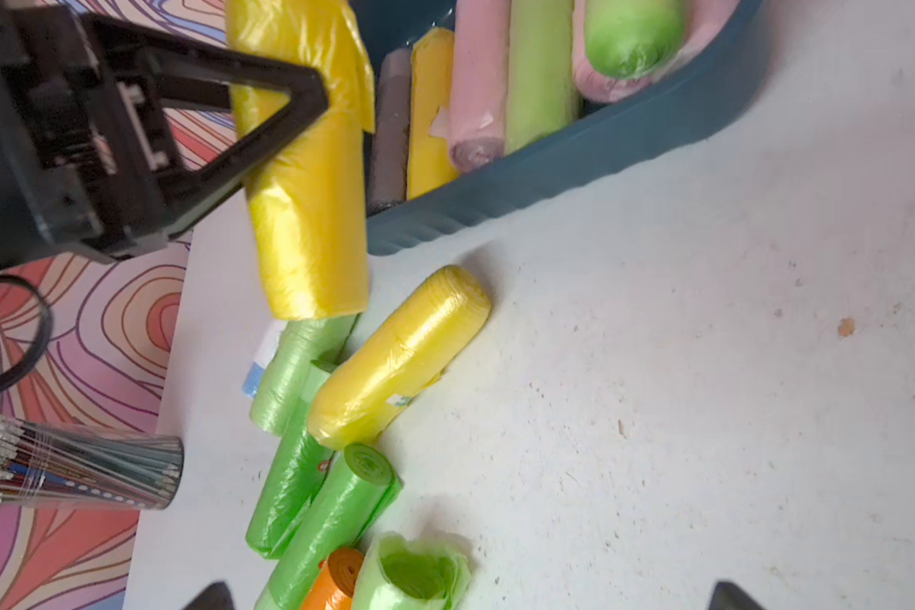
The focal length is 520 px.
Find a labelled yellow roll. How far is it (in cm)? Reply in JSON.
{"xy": [435, 322], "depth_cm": 34.3}
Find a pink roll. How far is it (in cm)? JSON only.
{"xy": [481, 17], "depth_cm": 37.1}
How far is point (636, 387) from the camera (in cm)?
27.9
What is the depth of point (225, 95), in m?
0.215
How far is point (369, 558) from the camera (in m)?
0.310
